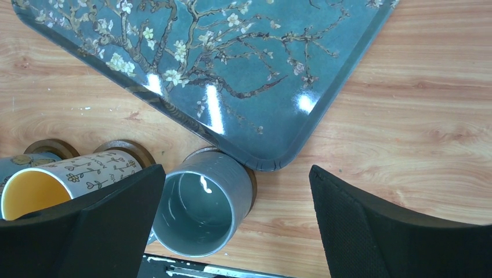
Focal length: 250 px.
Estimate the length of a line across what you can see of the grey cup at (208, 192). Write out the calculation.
Physical span ≈ 11.7 cm
Opposite edges: (190, 257), (220, 152)
Span in pixels = √((220 - 190)² + (257 - 152)²) = 109 px
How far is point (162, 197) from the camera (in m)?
0.270
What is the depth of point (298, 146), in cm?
29.4
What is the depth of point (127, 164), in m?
0.315
